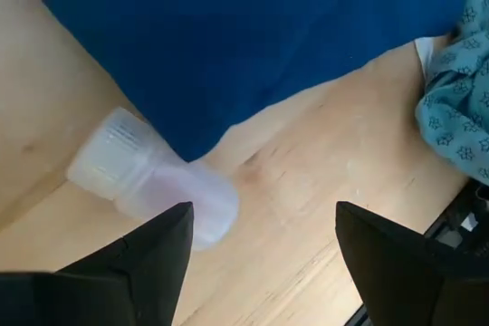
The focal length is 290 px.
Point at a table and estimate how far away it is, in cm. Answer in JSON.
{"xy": [309, 154], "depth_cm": 16.5}
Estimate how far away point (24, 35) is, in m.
0.101
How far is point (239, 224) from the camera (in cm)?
15.4
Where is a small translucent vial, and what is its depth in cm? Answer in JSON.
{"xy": [150, 185], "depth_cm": 12.3}
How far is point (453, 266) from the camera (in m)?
0.060
